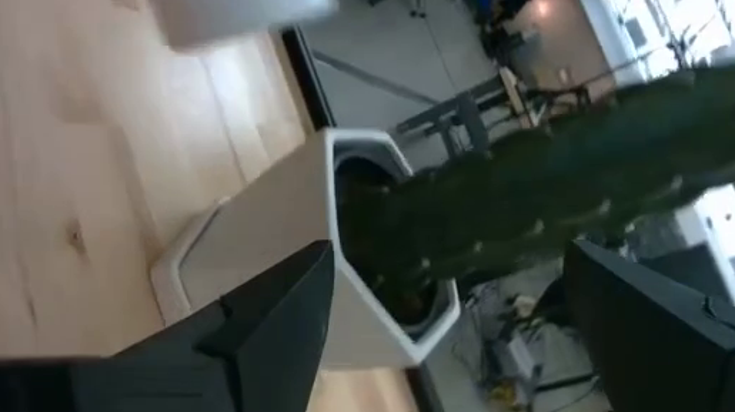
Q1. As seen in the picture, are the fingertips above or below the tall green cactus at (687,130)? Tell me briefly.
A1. The fingertips appear below the tall green cactus at (687,130) in the picture.

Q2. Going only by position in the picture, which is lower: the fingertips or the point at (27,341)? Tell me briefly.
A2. The point at (27,341) is lower in the picture.

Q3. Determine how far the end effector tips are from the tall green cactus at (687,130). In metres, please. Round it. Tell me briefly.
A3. Something like 0.15 meters.

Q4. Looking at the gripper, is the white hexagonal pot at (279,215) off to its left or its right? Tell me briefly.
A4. Left!

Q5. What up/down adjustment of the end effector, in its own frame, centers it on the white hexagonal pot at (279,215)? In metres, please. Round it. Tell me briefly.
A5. Move the gripper 0.04 meters down.

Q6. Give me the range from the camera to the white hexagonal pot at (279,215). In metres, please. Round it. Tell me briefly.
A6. Close to 0.24 meters.

